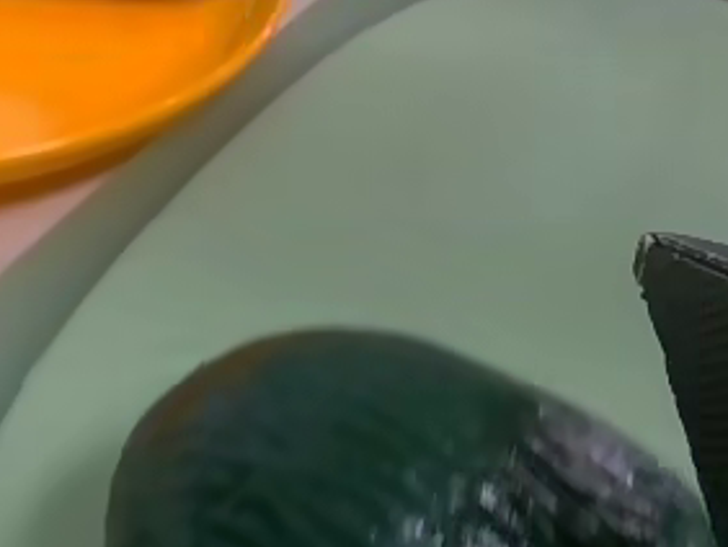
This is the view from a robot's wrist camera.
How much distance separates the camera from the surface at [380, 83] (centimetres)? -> 25.7 centimetres
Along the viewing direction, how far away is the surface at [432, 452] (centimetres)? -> 10.2 centimetres
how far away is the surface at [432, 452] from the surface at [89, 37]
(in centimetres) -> 20.0 centimetres
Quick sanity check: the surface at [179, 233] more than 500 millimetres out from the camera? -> no
